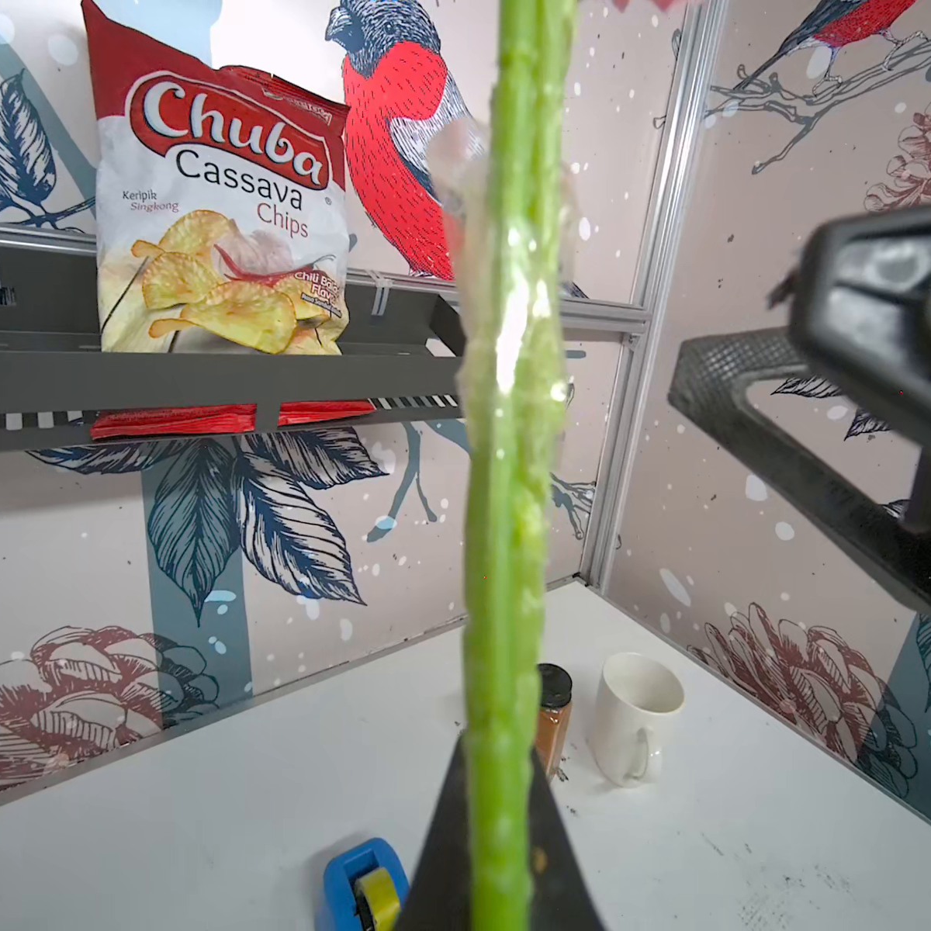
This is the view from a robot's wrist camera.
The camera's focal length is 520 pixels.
From the image, the width of the white mug is estimated at 72 millimeters.
The estimated distance from the white mug @ (635, 754) to the brown jar @ (558, 731) is 79 millimeters.
The estimated depth of the brown jar from the camera is 492 millimeters.
